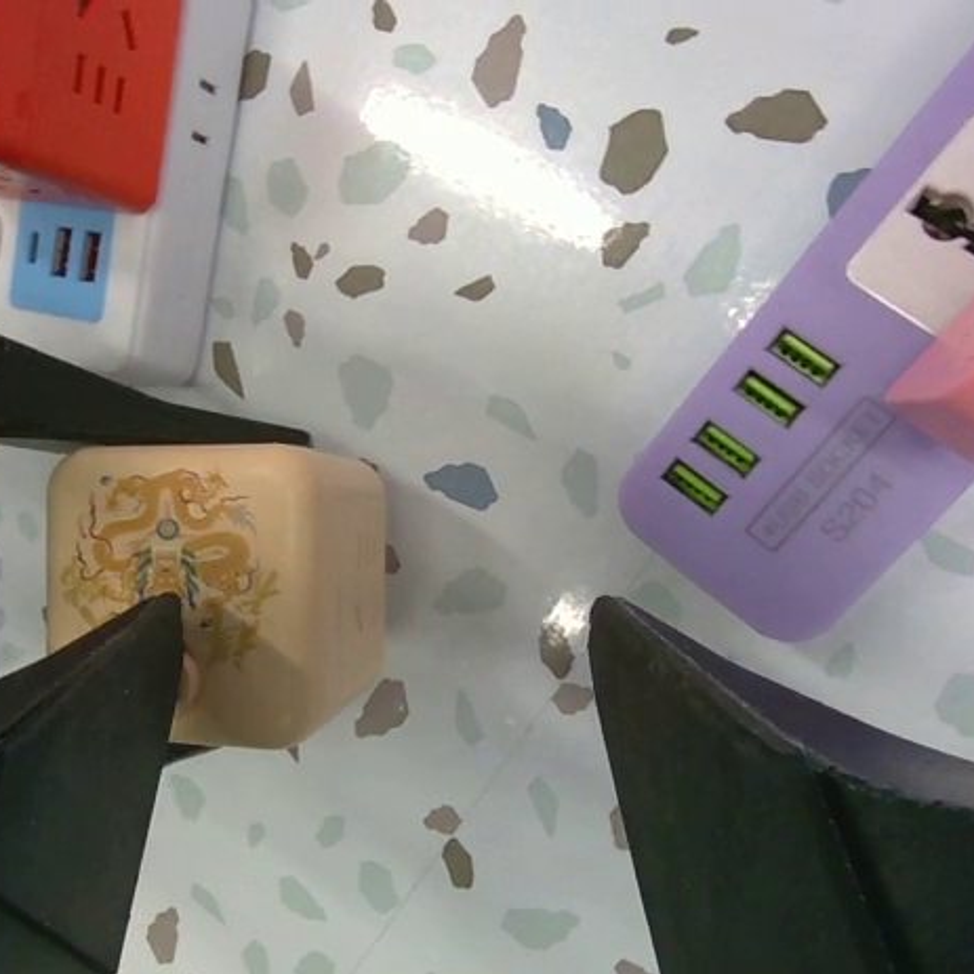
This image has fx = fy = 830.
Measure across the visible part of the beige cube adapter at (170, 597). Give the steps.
Physical size ≈ 7.2 cm
Edge pixels: (49, 597), (383, 597)
Size in the image = 383 − 49 = 334 px
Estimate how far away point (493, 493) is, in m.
0.21
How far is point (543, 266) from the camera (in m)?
0.20
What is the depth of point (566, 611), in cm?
20.7
